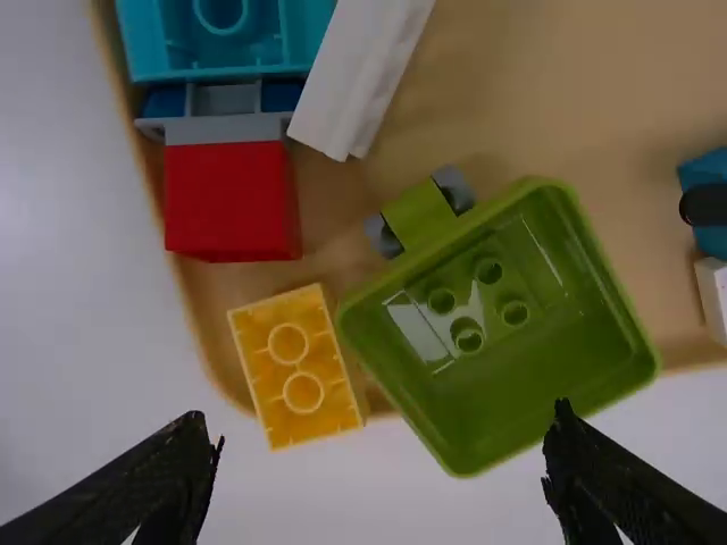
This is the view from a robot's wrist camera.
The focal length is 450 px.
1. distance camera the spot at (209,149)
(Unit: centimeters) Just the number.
12.1
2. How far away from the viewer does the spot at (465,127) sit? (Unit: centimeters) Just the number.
14.0
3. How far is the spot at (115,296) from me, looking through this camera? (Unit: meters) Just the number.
0.159
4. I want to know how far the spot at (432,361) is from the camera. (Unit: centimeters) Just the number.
14.1
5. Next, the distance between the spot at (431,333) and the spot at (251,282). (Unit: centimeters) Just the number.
6.5
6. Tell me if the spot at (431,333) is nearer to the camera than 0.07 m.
no
